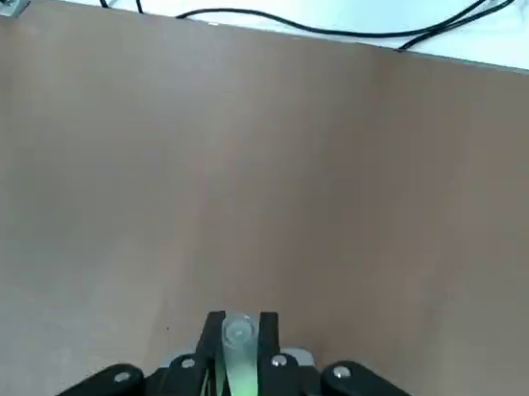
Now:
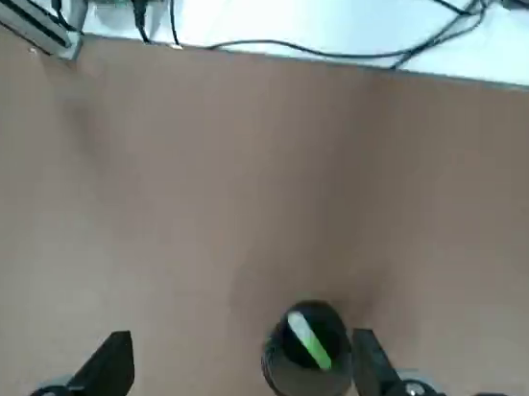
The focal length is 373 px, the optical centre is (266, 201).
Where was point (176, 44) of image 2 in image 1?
[139, 12]
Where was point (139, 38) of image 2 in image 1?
[97, 4]
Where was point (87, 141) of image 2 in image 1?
[3, 111]
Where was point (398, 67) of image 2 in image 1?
[409, 49]
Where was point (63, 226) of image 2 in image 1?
out of view
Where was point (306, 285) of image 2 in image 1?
hidden
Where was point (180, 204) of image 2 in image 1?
[104, 196]
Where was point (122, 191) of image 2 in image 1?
[31, 174]
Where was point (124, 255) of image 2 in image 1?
[10, 261]
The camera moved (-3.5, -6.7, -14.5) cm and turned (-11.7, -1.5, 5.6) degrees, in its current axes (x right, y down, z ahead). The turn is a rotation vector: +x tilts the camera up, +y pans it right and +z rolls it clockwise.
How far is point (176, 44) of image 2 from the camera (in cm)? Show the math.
Match in image 1: (139, 12)
Lens distortion: small
With the camera's turn undone = (139, 12) rotated by (11.7, 1.5, -5.6) degrees = (109, -78)
Parallax in y = -78 − 44 = -122 px
Pixels from centre = -78 − 201 = -279 px
Depth = (focal length × move down − pixels from centre × move ahead) ÷ parallax = (373 × (-6.7) − (-279) × (-14.5)) ÷ (-122) = (-2499.1 − 4045.5) ÷ (-122) = -6544.6 ÷ (-122) = 53.6 cm
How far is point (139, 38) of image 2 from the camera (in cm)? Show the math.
Match in image 1: (97, 4)
Lens distortion: small
With the camera's turn undone = (97, 4) rotated by (11.7, 1.5, -5.6) degrees = (62, -83)
Parallax in y = -83 − 38 = -121 px
Pixels from centre = -83 − 201 = -284 px
Depth = (focal length × move down − pixels from centre × move ahead) ÷ parallax = (373 × (-6.7) − (-284) × (-14.5)) ÷ (-121) = (-2499.1 − 4118) ÷ (-121) = -6617.1 ÷ (-121) = 54.7 cm
